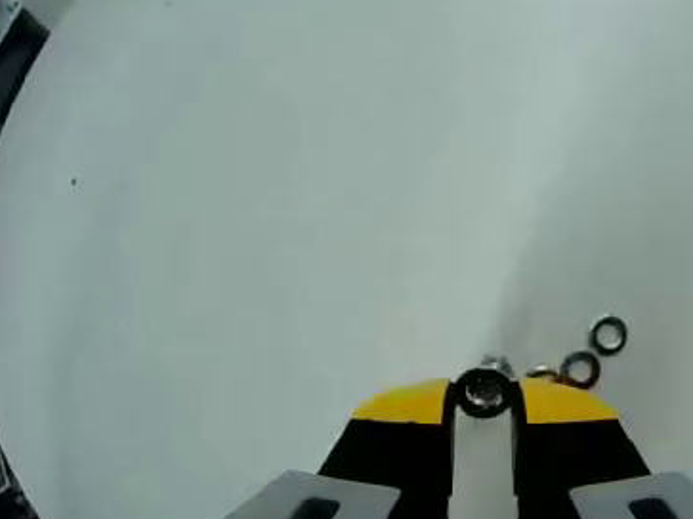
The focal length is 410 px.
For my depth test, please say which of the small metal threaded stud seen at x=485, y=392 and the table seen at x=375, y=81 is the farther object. The table is deeper.
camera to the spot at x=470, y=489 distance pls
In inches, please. 6.8 in.
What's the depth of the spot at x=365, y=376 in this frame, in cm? The spot at x=365, y=376 sits about 20.5 cm away.
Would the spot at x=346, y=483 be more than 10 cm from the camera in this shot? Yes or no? no
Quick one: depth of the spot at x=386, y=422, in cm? Roughly 8.9 cm from the viewpoint.
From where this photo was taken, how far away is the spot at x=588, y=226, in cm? Estimated at 17.1 cm.
